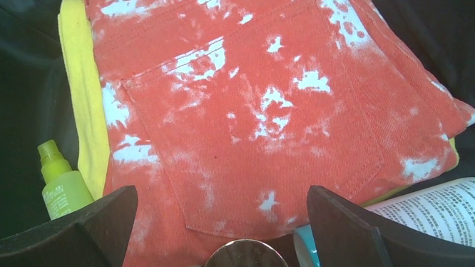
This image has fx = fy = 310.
Would a gripper starting at the right edge of the image have less or more risk of hitting the white bottle @ (469, 210) than one at the left edge?
More.
If the gripper moved sideways into the white bottle @ (469, 210), which side of the gripper, left or right, would trail behind the contact, as the camera sees it?
Left.
